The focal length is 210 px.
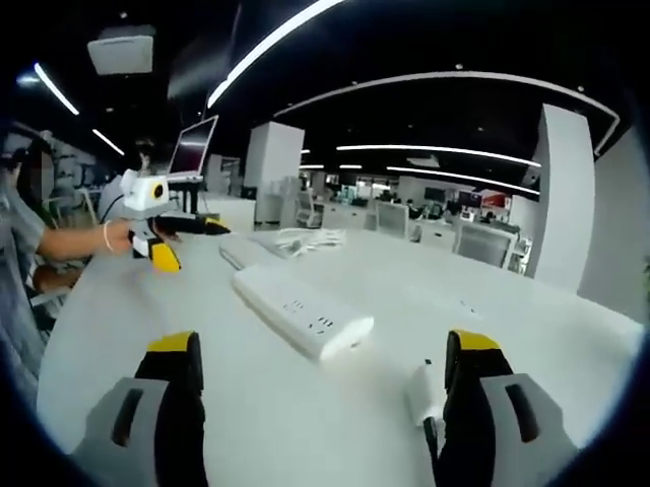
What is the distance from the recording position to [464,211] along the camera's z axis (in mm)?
4025

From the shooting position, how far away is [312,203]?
11.570 feet

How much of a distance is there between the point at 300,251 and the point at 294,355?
35.0cm

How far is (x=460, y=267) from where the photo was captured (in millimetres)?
617

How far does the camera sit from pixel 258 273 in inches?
13.33

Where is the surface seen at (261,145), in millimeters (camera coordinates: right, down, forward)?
(-1382, -2153, 4304)

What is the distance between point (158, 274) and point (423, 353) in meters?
0.439

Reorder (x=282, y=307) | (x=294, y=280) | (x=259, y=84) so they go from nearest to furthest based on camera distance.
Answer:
(x=282, y=307) → (x=294, y=280) → (x=259, y=84)

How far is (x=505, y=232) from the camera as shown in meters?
1.009

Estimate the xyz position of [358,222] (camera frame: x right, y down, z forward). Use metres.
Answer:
(0.461, -0.262, 2.857)

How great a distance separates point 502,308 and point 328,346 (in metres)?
0.392

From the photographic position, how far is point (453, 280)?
48.0 centimetres

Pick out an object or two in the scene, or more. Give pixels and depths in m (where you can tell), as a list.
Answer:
- coiled cable (305, 238)
- power strip (302, 312): 0.238 m
- charger (420, 393): 0.130 m
- laptop screen (199, 147): 0.662 m

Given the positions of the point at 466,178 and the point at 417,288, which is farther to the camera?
the point at 466,178

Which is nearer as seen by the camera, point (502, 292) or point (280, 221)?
point (502, 292)

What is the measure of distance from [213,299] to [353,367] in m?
0.217

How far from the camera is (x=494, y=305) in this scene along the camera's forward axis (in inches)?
13.06

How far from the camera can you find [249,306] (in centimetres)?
28.0
